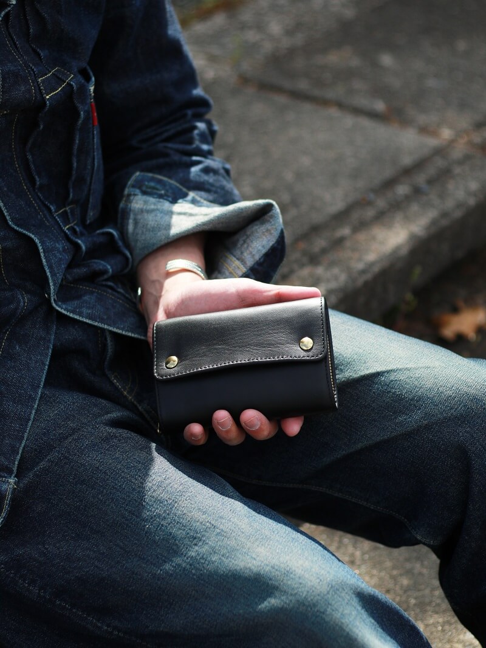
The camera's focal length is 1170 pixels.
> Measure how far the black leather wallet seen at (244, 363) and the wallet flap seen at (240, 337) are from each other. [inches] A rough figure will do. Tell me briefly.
They're about 1 inch apart.
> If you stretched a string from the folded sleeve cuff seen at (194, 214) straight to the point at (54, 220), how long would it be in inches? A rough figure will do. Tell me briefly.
Roughly 5 inches in a straight line.
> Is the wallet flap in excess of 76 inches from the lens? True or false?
False.
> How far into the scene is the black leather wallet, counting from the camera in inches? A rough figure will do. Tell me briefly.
Close to 37 inches.
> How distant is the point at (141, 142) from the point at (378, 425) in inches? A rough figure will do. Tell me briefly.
Somewhere around 14 inches.
